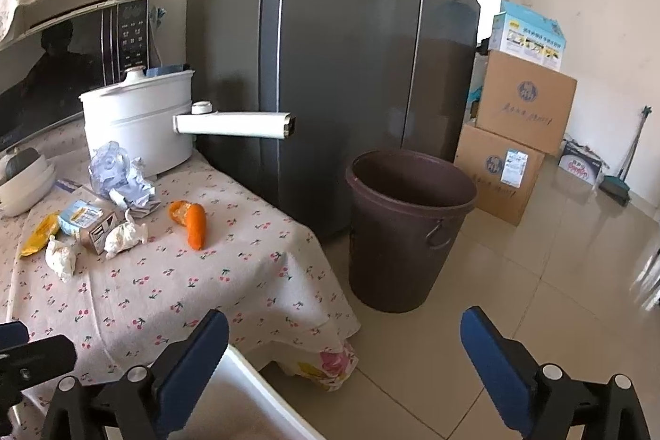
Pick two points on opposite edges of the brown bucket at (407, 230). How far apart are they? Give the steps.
Physical size ≈ 35.8 cm
Edge pixels: (410, 150), (414, 308)
Size in the image = sqrt((414 - 410)^2 + (308 - 150)^2) = 158 px
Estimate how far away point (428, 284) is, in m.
0.600
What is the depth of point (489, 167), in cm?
95.8
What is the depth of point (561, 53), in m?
0.677
